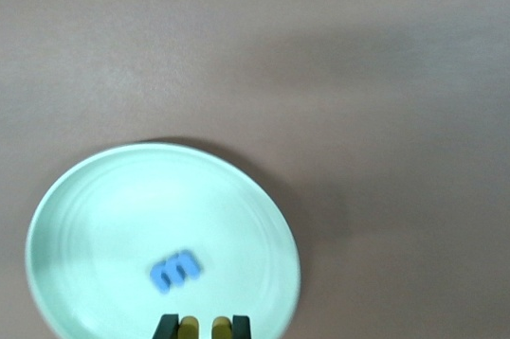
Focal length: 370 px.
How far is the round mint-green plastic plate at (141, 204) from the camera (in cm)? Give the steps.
Actual size ≈ 19.3 cm
Opposite edges: (27, 264), (292, 238)
Apparent size = √((292 − 27)² + (264 − 238)²) = 266 px
Depth = focal length × actual size ÷ apparent size = 370 × 19.3 ÷ 266 = 26.8 cm
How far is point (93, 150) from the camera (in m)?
0.263
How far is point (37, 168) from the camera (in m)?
0.269
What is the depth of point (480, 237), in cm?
27.5
